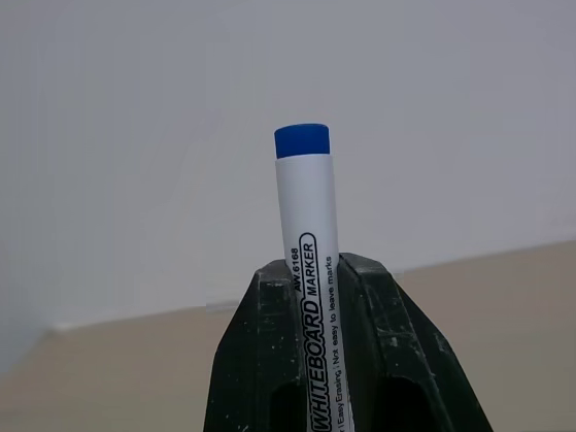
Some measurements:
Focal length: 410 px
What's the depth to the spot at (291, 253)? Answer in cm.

About 9.2 cm

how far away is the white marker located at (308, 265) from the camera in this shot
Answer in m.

About 0.091 m

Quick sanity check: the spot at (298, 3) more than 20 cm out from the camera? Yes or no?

Yes

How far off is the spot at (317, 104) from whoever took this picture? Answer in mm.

About 553 mm

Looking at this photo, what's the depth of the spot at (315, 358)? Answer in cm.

About 9.0 cm

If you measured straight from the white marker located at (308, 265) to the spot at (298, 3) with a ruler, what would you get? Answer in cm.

About 51.2 cm

